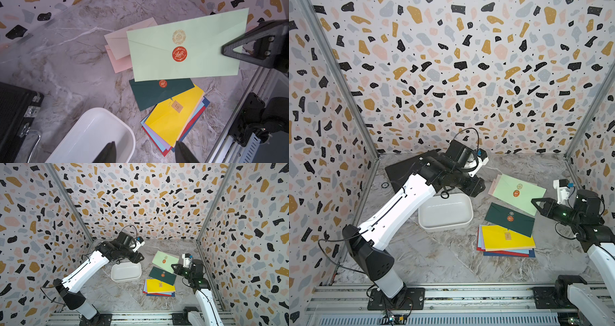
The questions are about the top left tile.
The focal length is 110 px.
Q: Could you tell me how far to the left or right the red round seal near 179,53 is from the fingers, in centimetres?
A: right by 6.9
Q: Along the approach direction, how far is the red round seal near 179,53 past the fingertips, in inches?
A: 6.6
